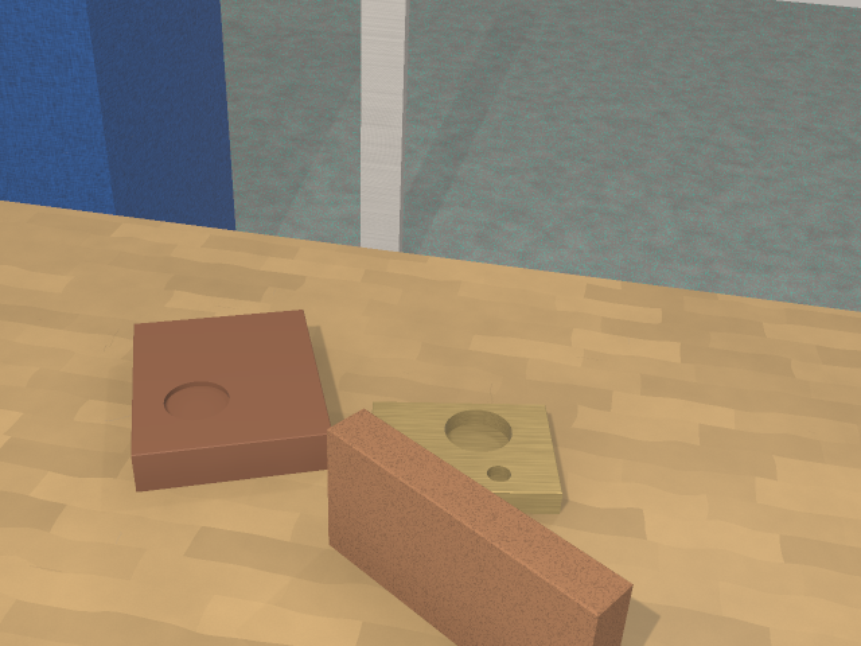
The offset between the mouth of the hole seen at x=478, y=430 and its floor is 0.4 in.
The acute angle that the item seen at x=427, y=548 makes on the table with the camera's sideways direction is 44 deg.
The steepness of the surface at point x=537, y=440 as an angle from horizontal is 0 deg.
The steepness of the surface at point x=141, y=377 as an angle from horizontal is 0 deg.
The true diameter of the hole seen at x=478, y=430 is 1.5 in.
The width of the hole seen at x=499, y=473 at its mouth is 0.5 in.
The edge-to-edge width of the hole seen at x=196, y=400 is 1.4 in.
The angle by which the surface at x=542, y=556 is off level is 0 deg.
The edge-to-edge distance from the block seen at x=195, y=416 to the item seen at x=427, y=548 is 1.8 in.
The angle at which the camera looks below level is 33 deg.
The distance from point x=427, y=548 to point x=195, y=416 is 6.8 in.
